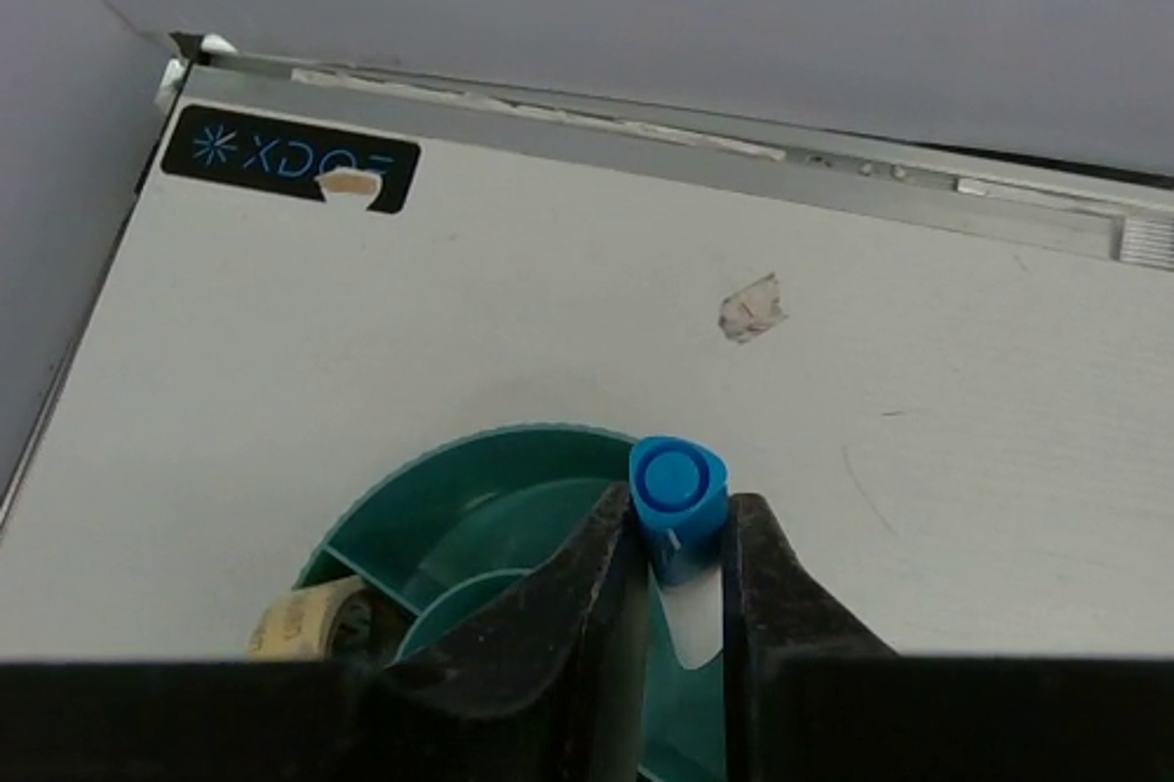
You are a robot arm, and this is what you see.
Question: Estimate the blue cap's real width, not how big it looks in the image. Give it in inches.
Answer: 0.5in

Question: Could you estimate how far the round teal organizer is from the camera? Give it in inches.
Answer: 11.9in

